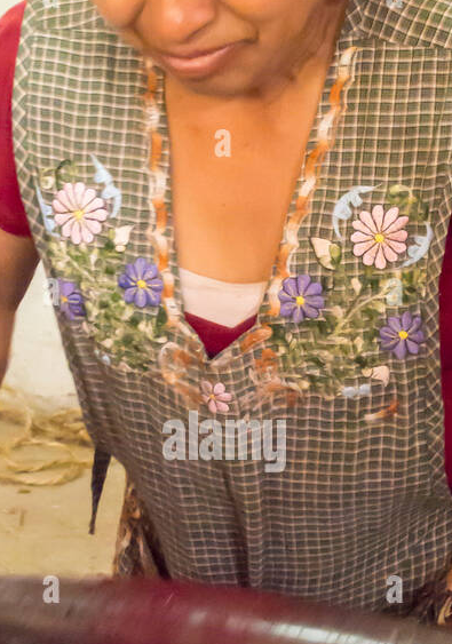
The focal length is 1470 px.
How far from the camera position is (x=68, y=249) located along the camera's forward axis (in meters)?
1.74

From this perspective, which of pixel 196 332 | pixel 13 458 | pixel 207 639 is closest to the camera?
pixel 207 639

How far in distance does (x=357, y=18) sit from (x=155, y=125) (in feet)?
0.83

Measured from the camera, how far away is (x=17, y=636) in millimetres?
1503

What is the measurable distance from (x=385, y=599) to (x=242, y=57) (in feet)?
2.49

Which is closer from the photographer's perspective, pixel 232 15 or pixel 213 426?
pixel 232 15

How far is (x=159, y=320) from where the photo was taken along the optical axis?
1701mm

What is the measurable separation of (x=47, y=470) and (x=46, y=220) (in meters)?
2.25

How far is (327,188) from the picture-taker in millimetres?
1630

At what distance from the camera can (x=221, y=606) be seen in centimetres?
146

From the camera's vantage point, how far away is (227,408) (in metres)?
1.71

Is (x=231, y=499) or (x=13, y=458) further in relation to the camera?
(x=13, y=458)

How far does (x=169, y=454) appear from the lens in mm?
1806

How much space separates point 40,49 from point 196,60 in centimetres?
34

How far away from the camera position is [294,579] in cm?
186

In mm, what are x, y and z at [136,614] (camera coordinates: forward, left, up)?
(1455, 90, -293)

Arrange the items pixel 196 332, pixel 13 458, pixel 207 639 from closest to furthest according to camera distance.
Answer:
pixel 207 639
pixel 196 332
pixel 13 458

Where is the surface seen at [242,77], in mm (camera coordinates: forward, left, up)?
(1506, -16, 242)

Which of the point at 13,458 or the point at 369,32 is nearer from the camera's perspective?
the point at 369,32

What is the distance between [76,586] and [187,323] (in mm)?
338

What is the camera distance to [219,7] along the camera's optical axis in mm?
1414

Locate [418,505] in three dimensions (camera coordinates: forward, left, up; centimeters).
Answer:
(181, -24, -23)

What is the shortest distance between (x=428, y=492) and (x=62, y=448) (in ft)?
7.81
